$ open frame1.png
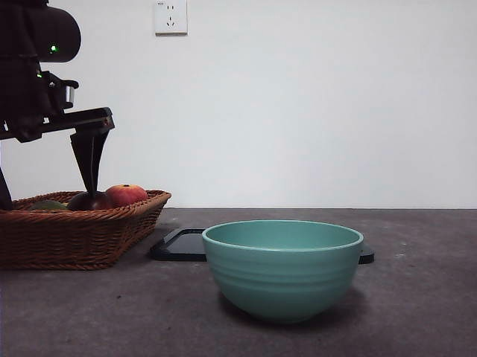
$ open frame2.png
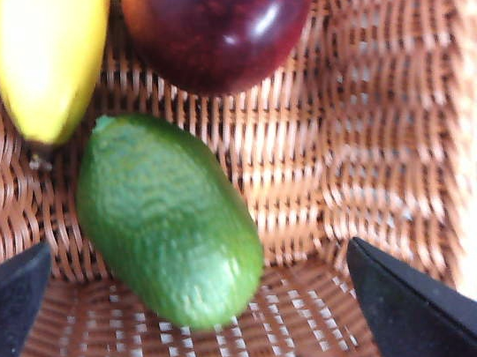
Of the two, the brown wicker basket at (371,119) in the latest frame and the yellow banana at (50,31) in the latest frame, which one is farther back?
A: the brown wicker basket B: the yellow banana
A: the brown wicker basket
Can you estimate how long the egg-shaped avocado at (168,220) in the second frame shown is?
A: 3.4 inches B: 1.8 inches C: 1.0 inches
A: 3.4 inches
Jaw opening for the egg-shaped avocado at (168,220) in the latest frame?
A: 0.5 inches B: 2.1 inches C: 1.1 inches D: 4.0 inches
B: 2.1 inches
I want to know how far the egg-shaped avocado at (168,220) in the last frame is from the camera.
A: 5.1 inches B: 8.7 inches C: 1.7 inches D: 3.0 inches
A: 5.1 inches
